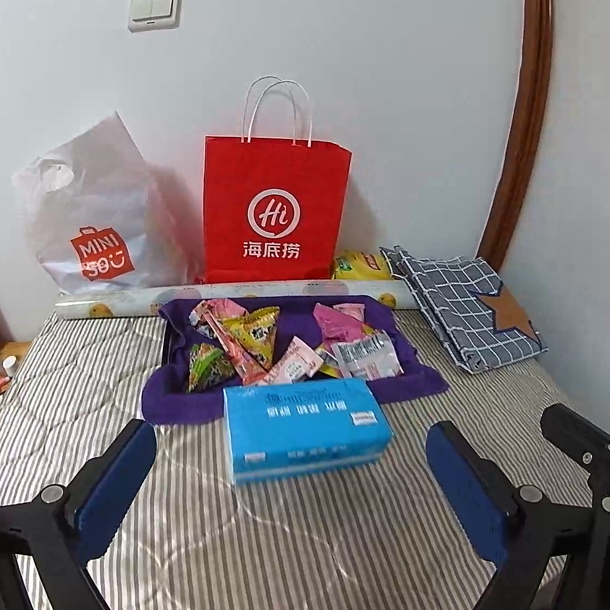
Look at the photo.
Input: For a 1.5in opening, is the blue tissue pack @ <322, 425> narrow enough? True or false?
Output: False
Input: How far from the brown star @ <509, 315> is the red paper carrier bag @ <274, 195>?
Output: 20.1in
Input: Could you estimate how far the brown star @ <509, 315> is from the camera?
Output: 22.6in
